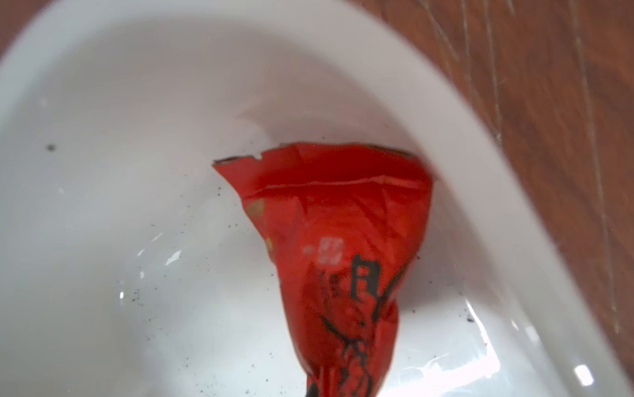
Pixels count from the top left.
1. What's the camera depth reading for pixel (606, 328)?
(A) 35.7 centimetres (B) 8.5 centimetres (C) 17.4 centimetres
(B) 8.5 centimetres
2. What's the camera depth reading for pixel (399, 377)?
(A) 16.7 centimetres (B) 25.5 centimetres (C) 38.9 centimetres (D) 10.9 centimetres
(D) 10.9 centimetres
3. What's the camera depth reading for pixel (383, 2)?
(A) 8.9 centimetres (B) 16.6 centimetres
(A) 8.9 centimetres
4. What's the camera depth reading for pixel (181, 352)?
(A) 13.0 centimetres (B) 8.6 centimetres (C) 19.8 centimetres
(A) 13.0 centimetres
